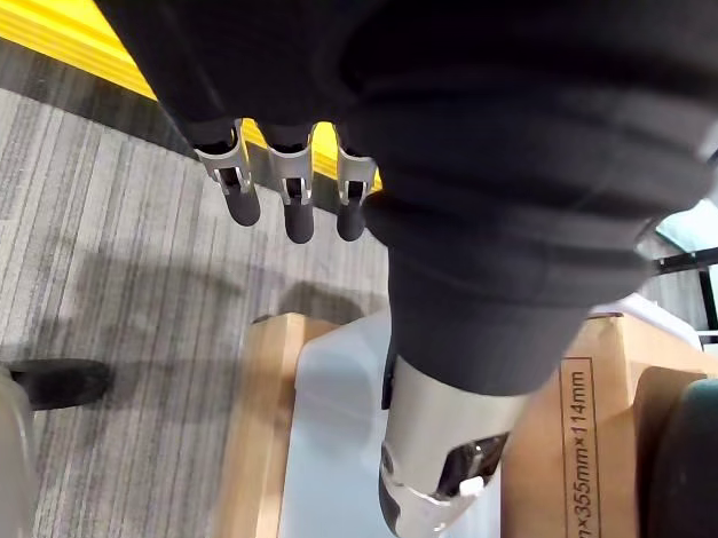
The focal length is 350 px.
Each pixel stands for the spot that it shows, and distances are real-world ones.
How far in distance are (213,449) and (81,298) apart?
291mm

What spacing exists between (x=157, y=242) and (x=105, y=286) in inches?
3.74

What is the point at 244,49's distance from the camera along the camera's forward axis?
0.07 meters

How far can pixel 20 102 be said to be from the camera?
498 millimetres

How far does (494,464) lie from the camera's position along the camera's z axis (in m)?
0.09

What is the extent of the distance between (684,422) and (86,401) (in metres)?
0.59

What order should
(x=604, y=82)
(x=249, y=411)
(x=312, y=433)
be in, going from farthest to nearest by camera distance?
(x=249, y=411), (x=312, y=433), (x=604, y=82)

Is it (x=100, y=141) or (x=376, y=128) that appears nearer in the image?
(x=376, y=128)

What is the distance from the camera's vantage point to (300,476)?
405mm

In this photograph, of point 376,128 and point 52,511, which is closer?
point 376,128

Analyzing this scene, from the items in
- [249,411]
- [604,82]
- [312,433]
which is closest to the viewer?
[604,82]

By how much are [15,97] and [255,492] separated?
2.107 feet

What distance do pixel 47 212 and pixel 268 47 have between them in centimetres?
59.6

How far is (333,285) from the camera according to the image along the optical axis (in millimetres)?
701

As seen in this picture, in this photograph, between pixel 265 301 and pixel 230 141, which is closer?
pixel 230 141

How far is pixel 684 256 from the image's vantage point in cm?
80.5

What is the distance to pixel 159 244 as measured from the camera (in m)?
0.55

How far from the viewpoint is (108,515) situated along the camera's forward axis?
454 mm

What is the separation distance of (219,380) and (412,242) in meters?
0.58

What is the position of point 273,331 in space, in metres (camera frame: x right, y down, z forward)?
(-0.138, 0.101, 0.549)

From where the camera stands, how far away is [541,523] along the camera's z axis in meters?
0.16

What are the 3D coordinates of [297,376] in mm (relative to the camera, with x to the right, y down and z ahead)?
(-84, 146, 463)

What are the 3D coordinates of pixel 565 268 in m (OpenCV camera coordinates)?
(0.032, 0.000, 0.053)
